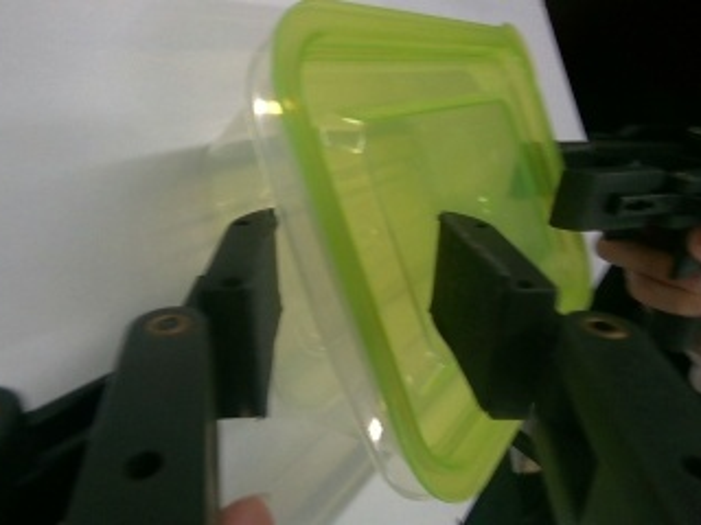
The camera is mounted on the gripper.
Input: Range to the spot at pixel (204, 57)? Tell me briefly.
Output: The spot at pixel (204, 57) appears at a camera distance of 5.4 in.
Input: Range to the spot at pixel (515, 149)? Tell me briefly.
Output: The spot at pixel (515, 149) appears at a camera distance of 7.5 in.
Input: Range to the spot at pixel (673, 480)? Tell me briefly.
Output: The spot at pixel (673, 480) appears at a camera distance of 2.0 in.
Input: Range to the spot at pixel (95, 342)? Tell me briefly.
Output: The spot at pixel (95, 342) appears at a camera distance of 3.9 in.
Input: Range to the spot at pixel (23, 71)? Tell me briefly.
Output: The spot at pixel (23, 71) appears at a camera distance of 3.8 in.
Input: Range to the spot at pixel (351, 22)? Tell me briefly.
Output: The spot at pixel (351, 22) appears at a camera distance of 4.0 in.
